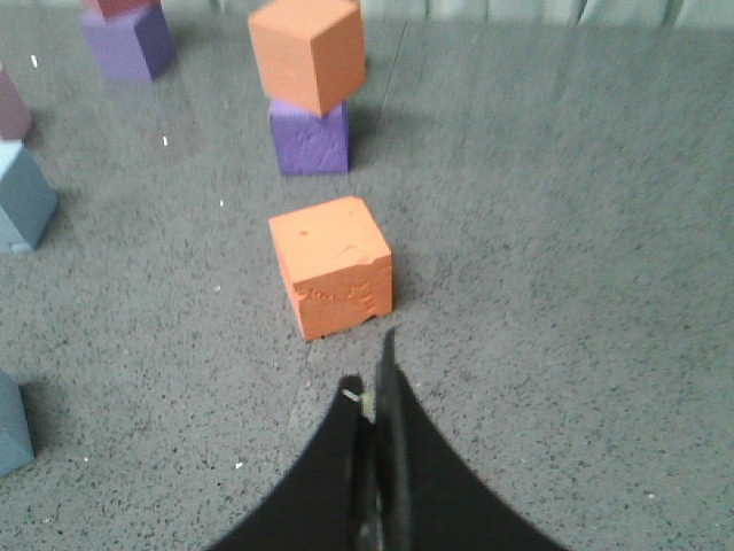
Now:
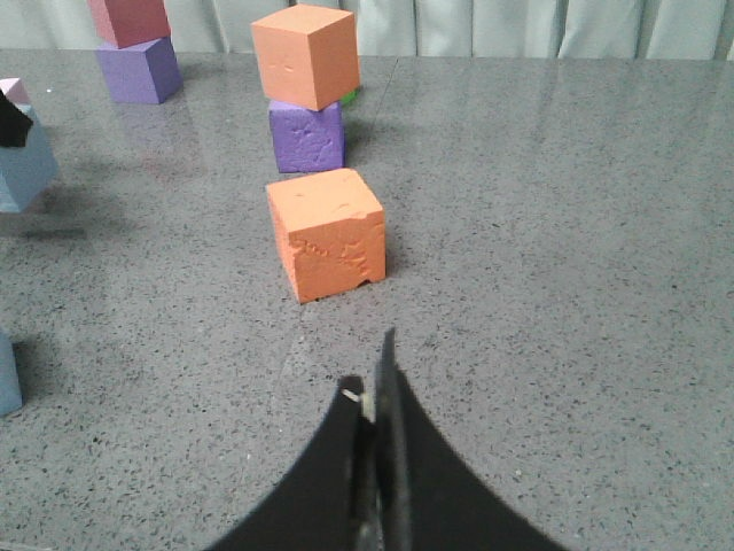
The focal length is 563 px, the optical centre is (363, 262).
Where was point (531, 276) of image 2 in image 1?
[541, 311]
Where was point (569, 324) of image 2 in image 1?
[578, 371]
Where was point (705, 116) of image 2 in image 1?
[733, 107]
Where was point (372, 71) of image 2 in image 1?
[378, 41]
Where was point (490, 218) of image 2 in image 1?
[500, 238]
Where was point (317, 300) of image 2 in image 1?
[323, 337]
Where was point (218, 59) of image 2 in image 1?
[213, 21]
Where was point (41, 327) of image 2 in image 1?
[47, 366]
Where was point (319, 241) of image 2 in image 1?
[324, 287]
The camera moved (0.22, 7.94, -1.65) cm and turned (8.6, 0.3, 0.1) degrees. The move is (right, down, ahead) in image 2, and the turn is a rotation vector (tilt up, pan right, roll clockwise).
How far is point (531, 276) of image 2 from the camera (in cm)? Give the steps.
Same point in image 1: (541, 311)
Lens distortion: small
Corrected for the turn = (541, 311) rotated by (-8.6, -0.3, -0.1) degrees = (542, 397)
Shift in y = 397 - 276 = 121 px
Pixels from centre = 397 - 262 = 135 px
Depth = (focal length · move down - pixels from centre · move ahead) / shift = (563 · 7.94 - 135 · (-1.65)) / 121 = (4470.22 - (-222.75)) / 121 = 4692.97 / 121 = 38.8 cm
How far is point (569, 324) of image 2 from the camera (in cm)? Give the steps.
Same point in image 1: (578, 371)
Lens distortion: small
Corrected for the turn = (578, 371) rotated by (-8.6, -0.3, -0.1) degrees = (584, 461)
Shift in y = 461 - 324 = 137 px
Pixels from centre = 461 - 262 = 199 px
Depth = (focal length · move down - pixels from centre · move ahead) / shift = (563 · 7.94 - 199 · (-1.65)) / 137 = (4470.22 - (-328.35)) / 137 = 4798.57 / 137 = 35.0 cm
